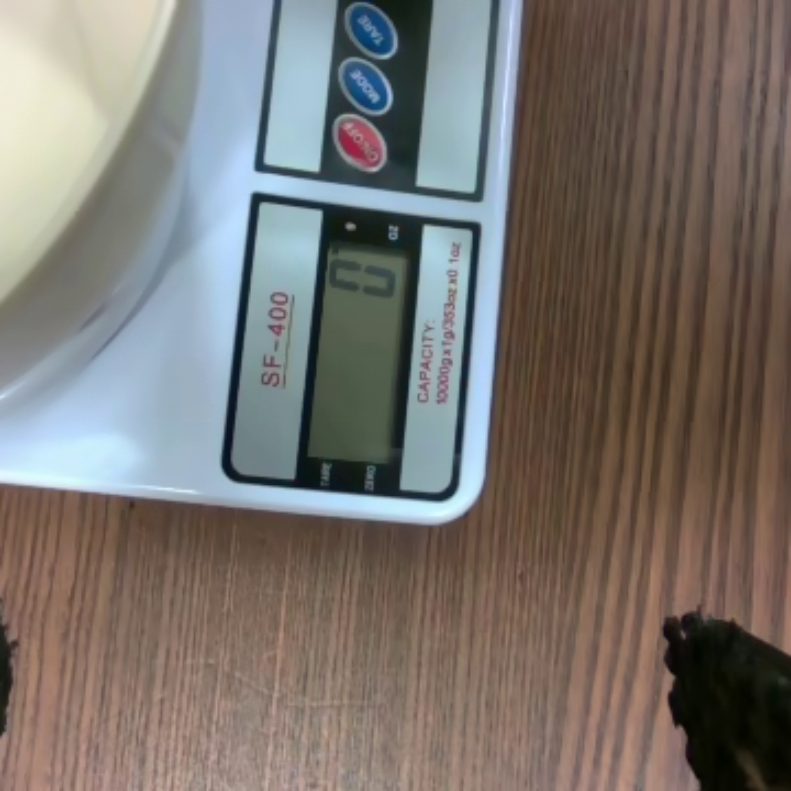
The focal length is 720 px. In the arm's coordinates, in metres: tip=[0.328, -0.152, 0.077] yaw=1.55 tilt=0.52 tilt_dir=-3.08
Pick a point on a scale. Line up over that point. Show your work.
Scale: pixel (284, 392)
Spot straight below the gripper: (370, 552)
Offset right in the image ≈ -0.020 m
Offset up in the image ≈ 0.040 m
Image right, in the arm's axes = (cos(yaw), sin(yaw)) = (cos(1.55), sin(1.55)) = (0.021, 1.000)
Image up, in the arm's axes = (-sin(yaw), cos(yaw)) = (-1.000, 0.021)
Move = offset right · image right + offset up · image up = -0.020 · (0.021, 1.000) + 0.040 · (-1.000, 0.021) = (-0.040, -0.019) m
Target = tip + move = (0.328, -0.152) + (-0.040, -0.019) = (0.288, -0.171) m
Distance to move = √((-0.040)² + (-0.019)²) = 0.044 m
Lined up before moving (within 0.02 m)? 0.044 ≥ 0.02, so no
